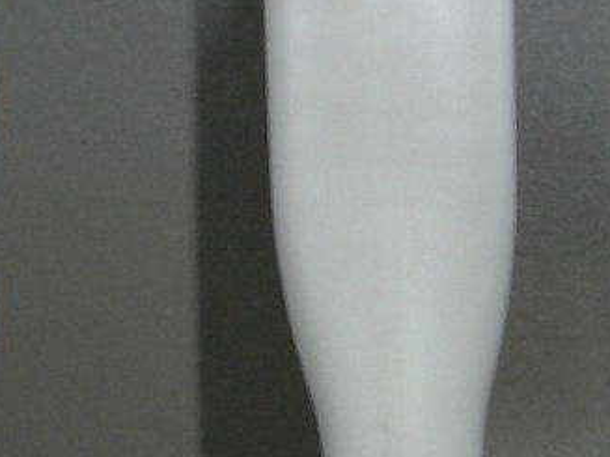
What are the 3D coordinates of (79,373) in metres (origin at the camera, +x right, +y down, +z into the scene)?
(-0.057, 0.037, 0.220)

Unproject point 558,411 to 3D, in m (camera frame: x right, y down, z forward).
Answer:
(0.063, 0.045, 0.213)

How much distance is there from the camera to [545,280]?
0.700 feet

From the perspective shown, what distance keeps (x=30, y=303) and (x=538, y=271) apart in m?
0.13

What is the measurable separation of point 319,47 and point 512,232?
1.61 inches

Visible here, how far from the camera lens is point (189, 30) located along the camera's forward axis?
21.8 centimetres

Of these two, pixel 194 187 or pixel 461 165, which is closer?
pixel 461 165

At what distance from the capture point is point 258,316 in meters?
0.22

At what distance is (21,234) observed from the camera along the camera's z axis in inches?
8.68

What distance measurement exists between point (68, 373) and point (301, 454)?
6.2 centimetres

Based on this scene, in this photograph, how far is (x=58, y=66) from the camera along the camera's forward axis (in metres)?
0.22

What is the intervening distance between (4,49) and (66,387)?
0.287 feet

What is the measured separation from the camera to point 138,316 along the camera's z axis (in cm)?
21.9

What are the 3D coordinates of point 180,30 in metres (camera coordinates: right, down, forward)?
(-0.032, -0.050, 0.218)

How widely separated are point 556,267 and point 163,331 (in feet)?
0.33

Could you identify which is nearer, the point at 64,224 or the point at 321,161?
the point at 321,161

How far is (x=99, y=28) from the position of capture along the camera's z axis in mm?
219

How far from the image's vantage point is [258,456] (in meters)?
0.22

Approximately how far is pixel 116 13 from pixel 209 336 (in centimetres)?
8.5

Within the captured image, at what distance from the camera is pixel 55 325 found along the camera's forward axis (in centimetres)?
22.0

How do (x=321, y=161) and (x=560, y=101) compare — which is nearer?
(x=321, y=161)
